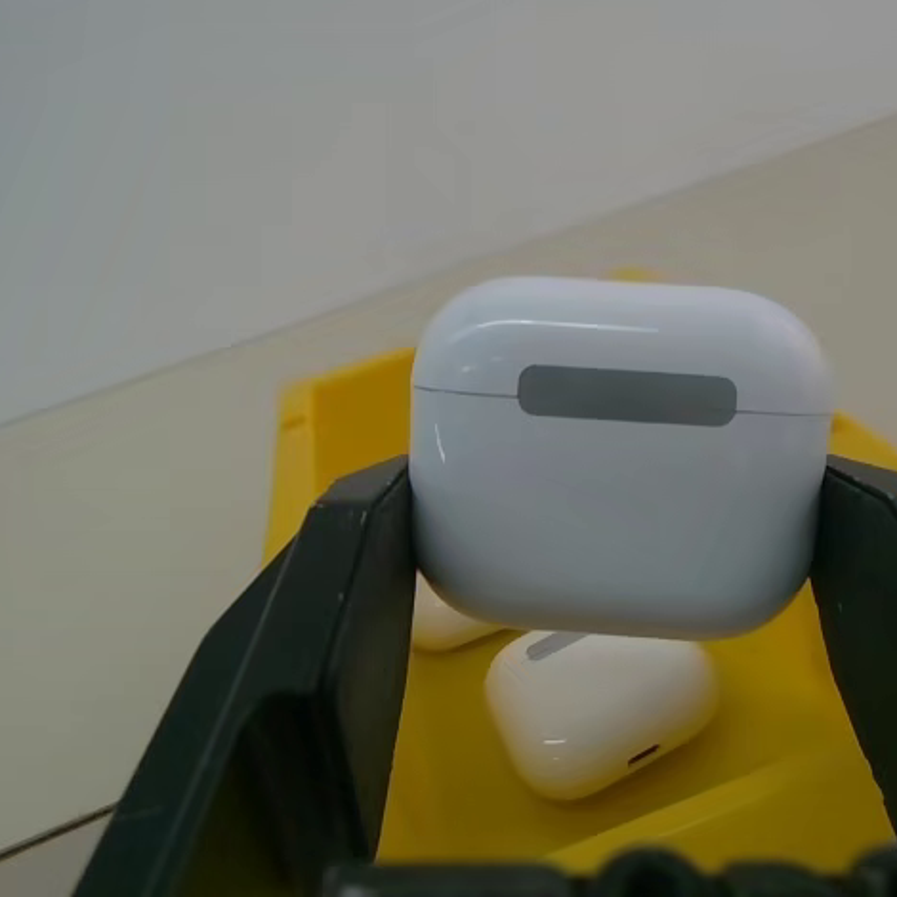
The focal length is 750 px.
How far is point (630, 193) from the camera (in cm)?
52.1
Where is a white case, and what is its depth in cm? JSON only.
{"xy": [617, 449], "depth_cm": 8.5}
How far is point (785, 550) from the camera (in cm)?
8.6
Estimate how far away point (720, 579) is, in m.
0.09
